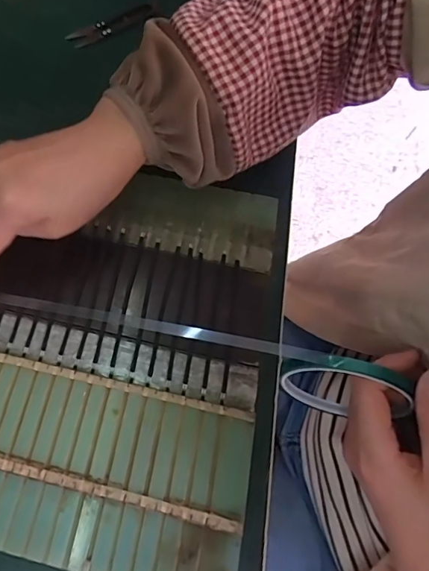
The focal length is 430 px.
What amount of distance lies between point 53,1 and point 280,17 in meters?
0.282

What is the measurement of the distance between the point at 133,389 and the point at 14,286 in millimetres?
110

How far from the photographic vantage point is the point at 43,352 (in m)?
0.282

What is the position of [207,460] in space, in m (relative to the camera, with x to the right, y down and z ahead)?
(-0.008, 0.102, 0.276)

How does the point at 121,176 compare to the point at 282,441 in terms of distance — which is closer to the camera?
the point at 121,176

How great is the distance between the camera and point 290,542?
0.409m

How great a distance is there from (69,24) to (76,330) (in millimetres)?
310

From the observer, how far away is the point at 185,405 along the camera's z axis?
0.282 m

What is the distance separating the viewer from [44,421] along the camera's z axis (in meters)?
0.268

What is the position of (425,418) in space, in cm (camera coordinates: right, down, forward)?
(11.7, 7.3, 28.1)

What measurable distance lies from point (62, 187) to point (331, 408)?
0.836 ft

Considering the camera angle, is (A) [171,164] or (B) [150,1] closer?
(A) [171,164]

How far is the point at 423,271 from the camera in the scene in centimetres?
27.7

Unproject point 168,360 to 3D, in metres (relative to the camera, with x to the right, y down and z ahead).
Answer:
(-0.033, 0.048, 0.293)

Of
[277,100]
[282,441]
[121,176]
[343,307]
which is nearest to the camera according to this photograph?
[121,176]

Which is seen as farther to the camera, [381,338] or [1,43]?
[1,43]

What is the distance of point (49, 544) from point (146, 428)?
0.264 feet

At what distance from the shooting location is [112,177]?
256 millimetres

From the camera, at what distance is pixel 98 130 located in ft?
0.816

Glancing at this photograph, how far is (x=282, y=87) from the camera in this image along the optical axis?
289 millimetres

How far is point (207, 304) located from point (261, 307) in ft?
0.123

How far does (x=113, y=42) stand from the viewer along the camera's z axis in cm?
37.7

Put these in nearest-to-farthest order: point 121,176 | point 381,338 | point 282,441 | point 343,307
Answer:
point 121,176 → point 381,338 → point 343,307 → point 282,441
